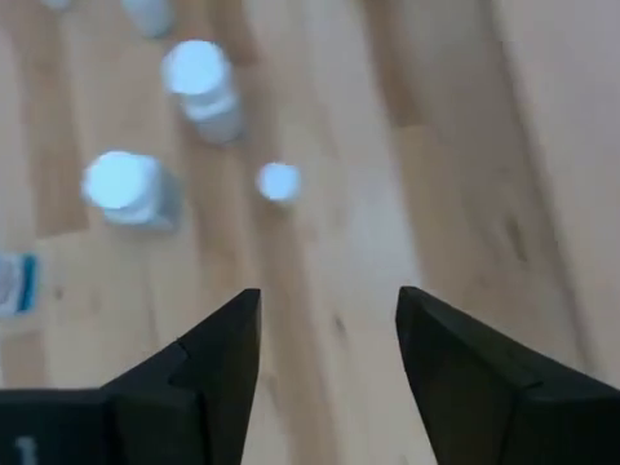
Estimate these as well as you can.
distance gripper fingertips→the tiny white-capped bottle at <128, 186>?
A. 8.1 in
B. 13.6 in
A.
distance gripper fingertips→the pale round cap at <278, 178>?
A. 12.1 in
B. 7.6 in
B.
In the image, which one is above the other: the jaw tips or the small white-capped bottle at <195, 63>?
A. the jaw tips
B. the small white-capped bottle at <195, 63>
B.
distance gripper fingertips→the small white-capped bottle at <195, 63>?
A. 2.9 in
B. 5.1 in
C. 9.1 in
C.
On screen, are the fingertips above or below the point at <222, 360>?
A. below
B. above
B.
